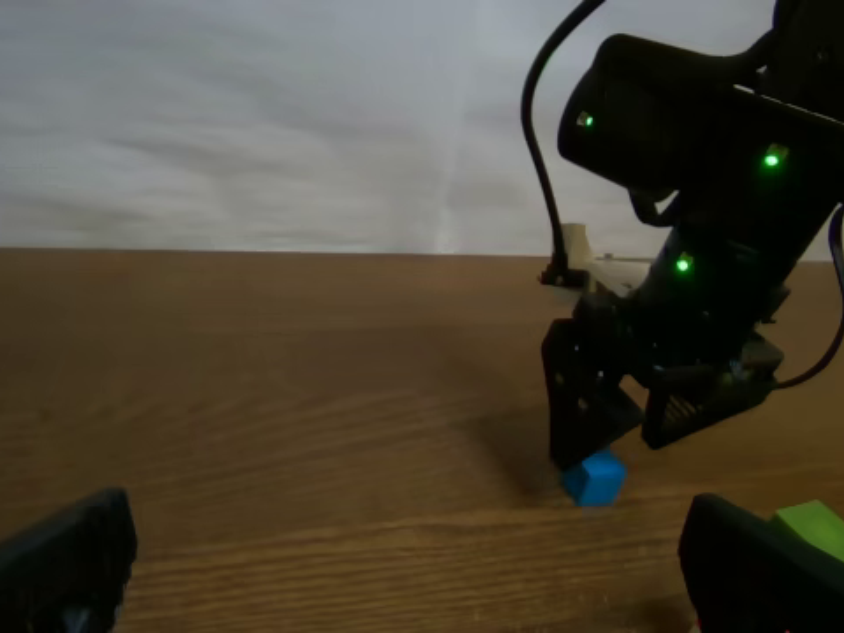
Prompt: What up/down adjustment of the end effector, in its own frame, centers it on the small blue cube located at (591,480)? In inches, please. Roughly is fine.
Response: down: 7in

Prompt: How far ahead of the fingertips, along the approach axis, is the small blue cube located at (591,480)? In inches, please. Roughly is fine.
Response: roughly 8in

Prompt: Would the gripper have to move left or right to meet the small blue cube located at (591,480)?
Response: right

